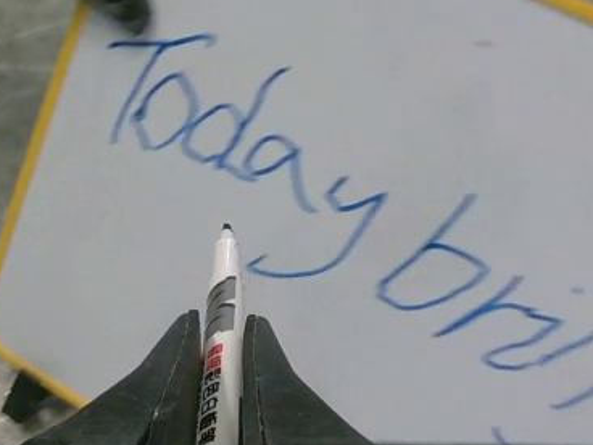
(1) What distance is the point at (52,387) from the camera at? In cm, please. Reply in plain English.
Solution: The point at (52,387) lies at roughly 33.7 centimetres from the camera.
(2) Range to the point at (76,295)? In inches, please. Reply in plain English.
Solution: The point at (76,295) is at a depth of 12.7 inches.
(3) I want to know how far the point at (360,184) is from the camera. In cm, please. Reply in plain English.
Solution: Looking through the camera, the point at (360,184) is about 28.2 centimetres away.
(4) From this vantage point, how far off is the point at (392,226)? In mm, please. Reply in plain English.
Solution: Looking through the camera, the point at (392,226) is about 282 millimetres away.
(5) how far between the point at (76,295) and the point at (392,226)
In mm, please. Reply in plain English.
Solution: The straight-line distance between the point at (76,295) and the point at (392,226) is 166 millimetres.
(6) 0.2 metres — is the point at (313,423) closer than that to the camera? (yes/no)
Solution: Yes
